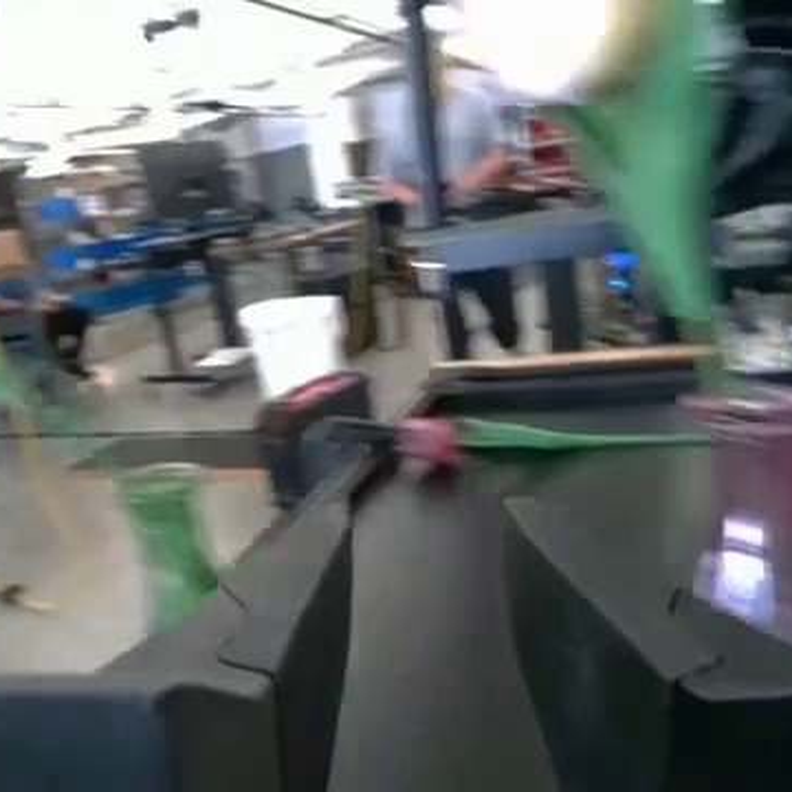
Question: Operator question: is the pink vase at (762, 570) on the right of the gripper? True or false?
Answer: True

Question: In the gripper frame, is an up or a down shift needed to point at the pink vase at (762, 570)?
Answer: Shift down.

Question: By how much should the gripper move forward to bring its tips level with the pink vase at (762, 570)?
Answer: Estimated 89 millimetres.

